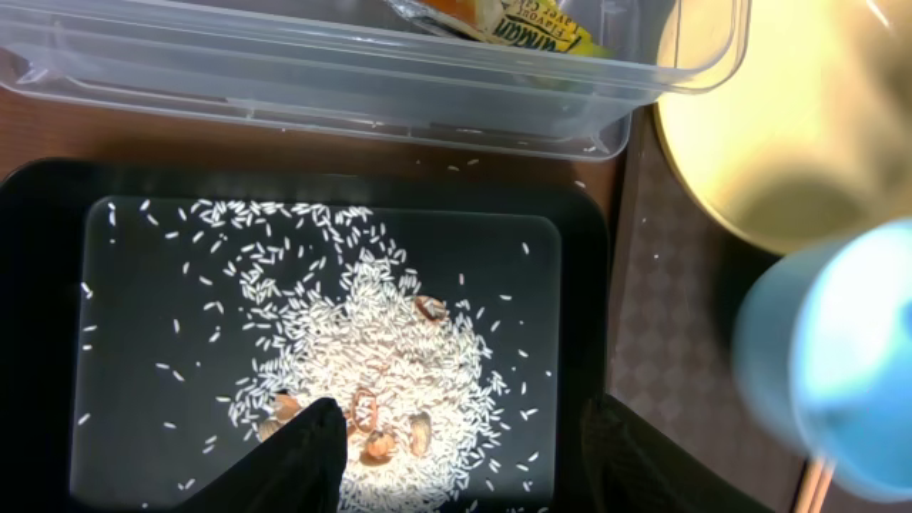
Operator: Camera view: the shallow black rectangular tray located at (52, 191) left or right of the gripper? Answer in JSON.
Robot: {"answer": "left"}
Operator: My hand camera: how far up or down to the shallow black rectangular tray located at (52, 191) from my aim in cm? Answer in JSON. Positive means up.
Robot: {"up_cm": 0.8}
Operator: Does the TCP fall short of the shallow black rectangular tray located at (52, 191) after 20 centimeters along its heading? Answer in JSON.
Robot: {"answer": false}
